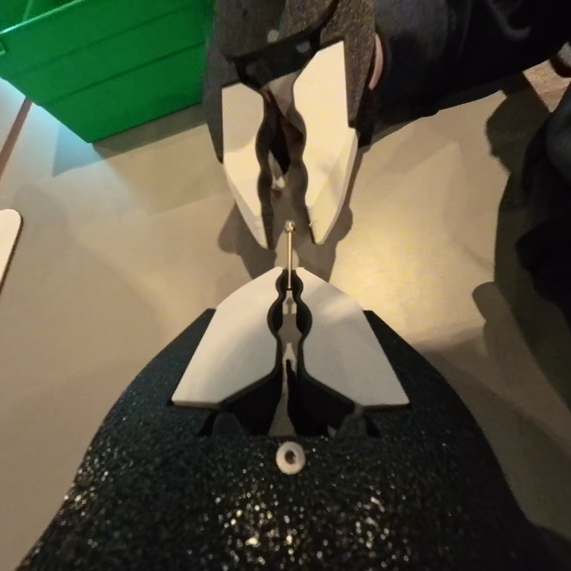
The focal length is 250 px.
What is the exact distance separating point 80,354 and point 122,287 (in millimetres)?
62

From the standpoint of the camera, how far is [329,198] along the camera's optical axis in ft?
0.40

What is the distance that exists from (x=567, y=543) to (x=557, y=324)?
108 millimetres

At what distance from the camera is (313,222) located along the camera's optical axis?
0.417ft

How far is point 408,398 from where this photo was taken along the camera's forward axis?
0.212 ft

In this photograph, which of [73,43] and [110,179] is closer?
[73,43]

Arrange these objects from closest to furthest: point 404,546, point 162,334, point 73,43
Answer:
point 404,546 → point 162,334 → point 73,43

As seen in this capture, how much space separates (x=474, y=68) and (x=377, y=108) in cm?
7.9

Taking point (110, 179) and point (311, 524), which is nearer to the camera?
point (311, 524)

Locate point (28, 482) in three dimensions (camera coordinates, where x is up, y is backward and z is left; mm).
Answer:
(-140, -175, 182)

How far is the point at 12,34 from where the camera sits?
202 mm

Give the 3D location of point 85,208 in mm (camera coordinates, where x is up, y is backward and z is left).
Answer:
(82, -265, 213)

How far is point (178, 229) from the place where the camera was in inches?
9.05

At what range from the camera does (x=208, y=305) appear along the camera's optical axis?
19.6cm

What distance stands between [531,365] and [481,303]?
0.04 metres

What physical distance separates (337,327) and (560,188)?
0.597 ft

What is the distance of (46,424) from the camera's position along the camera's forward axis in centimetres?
18.8

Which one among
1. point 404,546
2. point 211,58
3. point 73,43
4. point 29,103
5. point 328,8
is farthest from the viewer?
point 29,103

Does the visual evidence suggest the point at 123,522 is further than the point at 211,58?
No

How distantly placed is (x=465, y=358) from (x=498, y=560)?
5.32 inches

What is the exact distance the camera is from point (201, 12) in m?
0.21

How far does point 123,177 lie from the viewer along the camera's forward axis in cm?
27.1

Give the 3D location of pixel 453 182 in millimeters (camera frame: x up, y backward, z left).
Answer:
(80, -191, -132)
